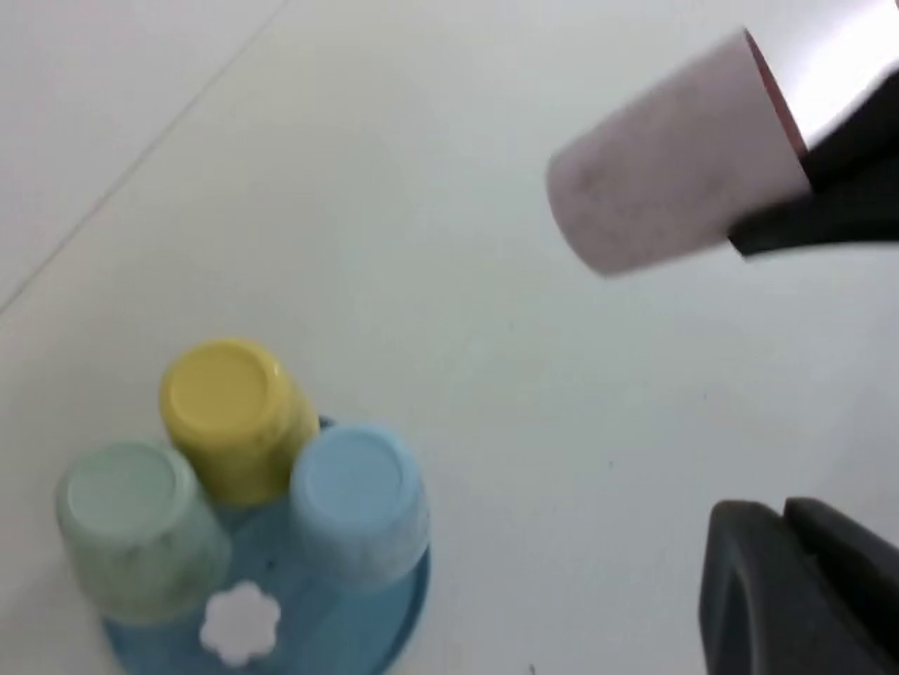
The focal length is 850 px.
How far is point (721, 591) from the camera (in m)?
0.105
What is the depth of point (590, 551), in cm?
52.7
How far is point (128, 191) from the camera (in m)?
0.633
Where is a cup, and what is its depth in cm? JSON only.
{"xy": [148, 547], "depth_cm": 38.5}
